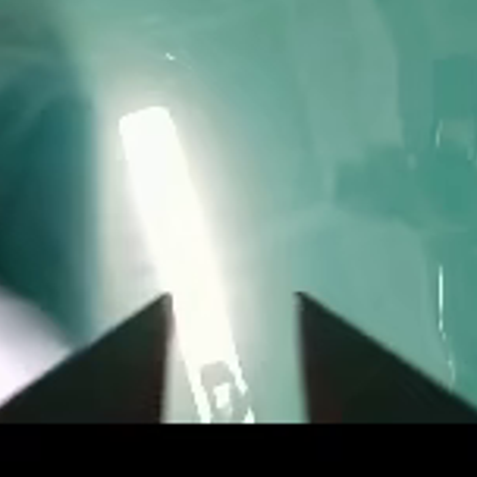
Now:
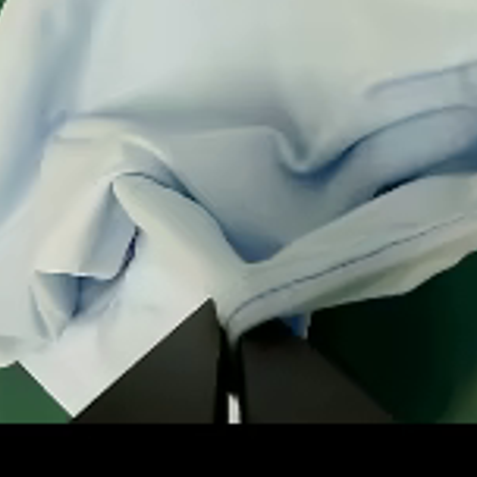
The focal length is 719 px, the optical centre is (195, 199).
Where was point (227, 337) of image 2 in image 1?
on the gripper
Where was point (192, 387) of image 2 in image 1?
on the gripper
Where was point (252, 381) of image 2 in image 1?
on the gripper
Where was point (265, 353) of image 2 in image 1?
on the gripper
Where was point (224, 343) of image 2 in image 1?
on the gripper
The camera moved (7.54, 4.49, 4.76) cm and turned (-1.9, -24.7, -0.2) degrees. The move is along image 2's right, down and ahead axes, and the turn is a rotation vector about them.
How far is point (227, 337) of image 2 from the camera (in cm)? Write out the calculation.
Match in image 1: it moves with the camera, so can't triangulate
Estimated depth ~ 14.1 cm
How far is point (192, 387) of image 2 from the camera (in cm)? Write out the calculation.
Match in image 1: it moves with the camera, so can't triangulate
Estimated depth ~ 11.7 cm
